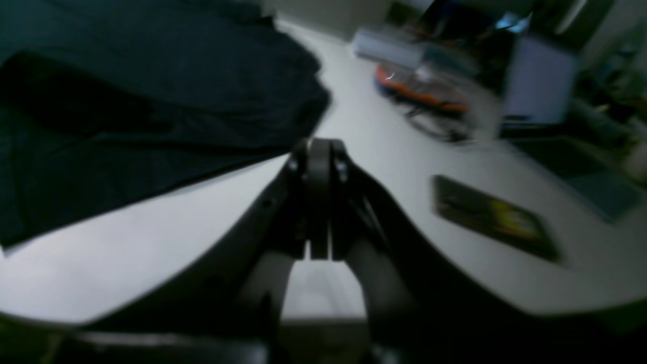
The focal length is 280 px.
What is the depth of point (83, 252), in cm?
18.4
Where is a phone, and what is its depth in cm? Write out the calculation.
Pixel: (492, 215)
Edge pixels: (434, 193), (553, 242)
Span in pixels = sqrt((553 - 434)**2 + (242 - 193)**2) = 129 px
Physical span ~ 16.1 cm
Distance from the camera = focal length * physical span / span in pixels = 280 * 16.1 / 129 = 34.9 cm
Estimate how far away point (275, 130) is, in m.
0.356
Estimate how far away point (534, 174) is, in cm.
48.5
